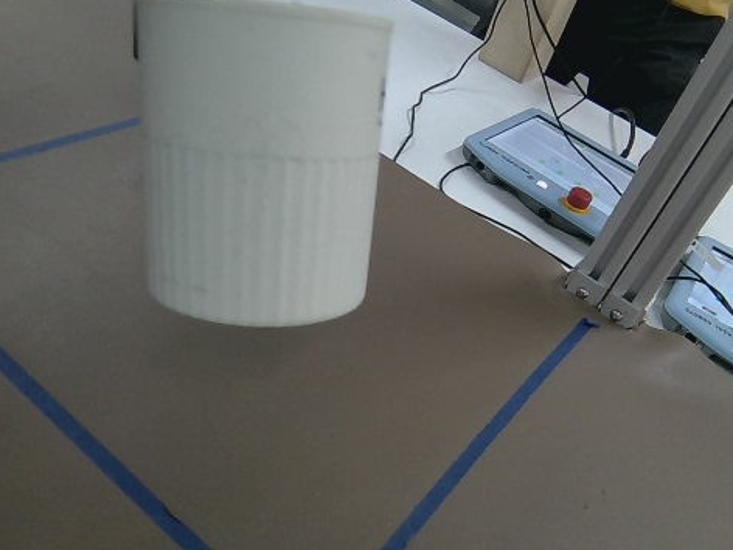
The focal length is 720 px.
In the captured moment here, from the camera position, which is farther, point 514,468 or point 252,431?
point 514,468

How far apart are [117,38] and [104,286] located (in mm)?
366

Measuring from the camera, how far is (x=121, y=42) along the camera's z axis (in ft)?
2.395

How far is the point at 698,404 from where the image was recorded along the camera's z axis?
1.769ft

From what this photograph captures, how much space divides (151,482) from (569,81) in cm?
132.8

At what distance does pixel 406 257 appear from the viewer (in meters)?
0.584

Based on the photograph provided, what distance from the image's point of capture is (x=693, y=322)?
2.492 ft

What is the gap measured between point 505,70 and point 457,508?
3.188 feet

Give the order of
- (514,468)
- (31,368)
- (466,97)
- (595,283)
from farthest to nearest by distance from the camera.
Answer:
1. (466,97)
2. (595,283)
3. (514,468)
4. (31,368)

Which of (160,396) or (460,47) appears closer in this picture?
(160,396)

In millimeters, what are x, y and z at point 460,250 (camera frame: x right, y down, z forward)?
(80, -21, 610)

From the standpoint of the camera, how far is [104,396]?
40.9 centimetres

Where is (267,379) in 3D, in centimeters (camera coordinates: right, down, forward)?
(-6.1, 6.5, 44.8)

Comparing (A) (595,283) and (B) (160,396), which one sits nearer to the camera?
(B) (160,396)

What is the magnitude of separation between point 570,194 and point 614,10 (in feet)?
2.389

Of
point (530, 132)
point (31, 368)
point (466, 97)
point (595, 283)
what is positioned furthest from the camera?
point (466, 97)

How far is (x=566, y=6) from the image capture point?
1.195m

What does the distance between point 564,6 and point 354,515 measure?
3.408 feet

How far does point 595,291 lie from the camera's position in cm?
58.3

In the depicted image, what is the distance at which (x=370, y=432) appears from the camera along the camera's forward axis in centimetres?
43.8

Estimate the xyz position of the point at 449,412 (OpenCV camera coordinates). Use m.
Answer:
(0.055, 0.090, 0.467)

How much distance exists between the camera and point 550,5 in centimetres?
116.3

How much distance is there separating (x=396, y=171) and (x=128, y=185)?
0.246 meters
